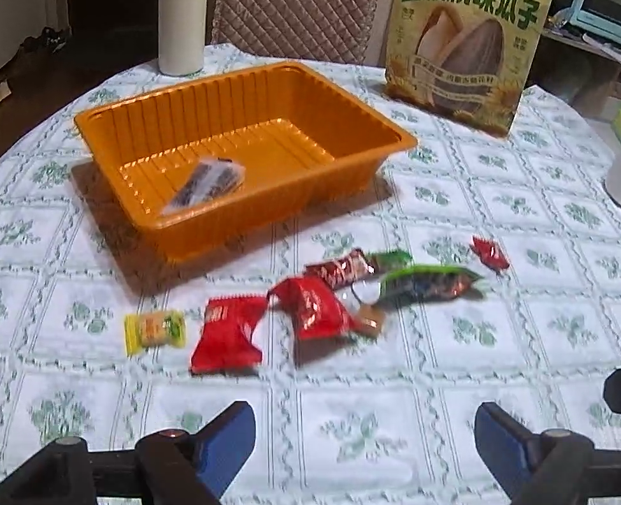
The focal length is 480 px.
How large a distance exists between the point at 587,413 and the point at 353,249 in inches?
9.40

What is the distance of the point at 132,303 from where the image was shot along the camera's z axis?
0.345 meters

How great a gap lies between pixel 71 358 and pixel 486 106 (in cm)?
56.0

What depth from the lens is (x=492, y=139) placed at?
23.50 inches

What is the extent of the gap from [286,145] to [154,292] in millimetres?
238

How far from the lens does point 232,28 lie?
117.9 cm

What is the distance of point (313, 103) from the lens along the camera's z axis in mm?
520

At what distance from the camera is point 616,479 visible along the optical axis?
0.245 ft

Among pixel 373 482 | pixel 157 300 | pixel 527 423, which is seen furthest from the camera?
pixel 157 300

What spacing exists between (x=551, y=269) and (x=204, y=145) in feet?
1.255

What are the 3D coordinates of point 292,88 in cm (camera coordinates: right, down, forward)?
(-2.5, -19.3, 54.0)

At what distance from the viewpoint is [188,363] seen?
31.3 centimetres

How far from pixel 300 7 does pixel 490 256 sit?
1.016 meters

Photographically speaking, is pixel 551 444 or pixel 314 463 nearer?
pixel 551 444

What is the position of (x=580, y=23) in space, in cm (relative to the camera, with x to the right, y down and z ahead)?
(72.0, -66.1, 105.4)

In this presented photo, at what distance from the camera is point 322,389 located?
1.014 feet

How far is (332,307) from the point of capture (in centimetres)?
32.3

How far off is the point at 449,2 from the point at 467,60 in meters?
0.081

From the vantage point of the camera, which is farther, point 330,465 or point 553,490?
point 330,465

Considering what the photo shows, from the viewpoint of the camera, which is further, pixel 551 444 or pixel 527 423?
pixel 527 423

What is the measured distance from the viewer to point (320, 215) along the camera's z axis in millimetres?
435

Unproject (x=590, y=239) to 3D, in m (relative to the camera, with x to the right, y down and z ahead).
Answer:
(0.310, -0.020, 0.466)

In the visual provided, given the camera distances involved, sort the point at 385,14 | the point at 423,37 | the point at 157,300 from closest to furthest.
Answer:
the point at 157,300, the point at 423,37, the point at 385,14
